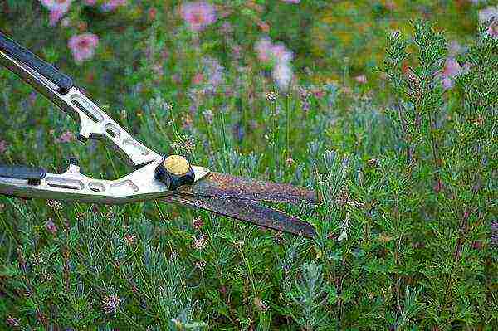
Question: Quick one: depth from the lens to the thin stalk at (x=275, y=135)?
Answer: About 1.58 m

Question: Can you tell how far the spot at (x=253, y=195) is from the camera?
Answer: About 1.27 m

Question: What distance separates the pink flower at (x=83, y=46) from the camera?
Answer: About 2.07 m

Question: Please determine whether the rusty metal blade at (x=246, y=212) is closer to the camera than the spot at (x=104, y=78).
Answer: Yes

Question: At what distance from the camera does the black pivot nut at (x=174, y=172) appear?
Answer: About 1.26 m

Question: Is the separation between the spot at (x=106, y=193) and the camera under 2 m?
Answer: Yes

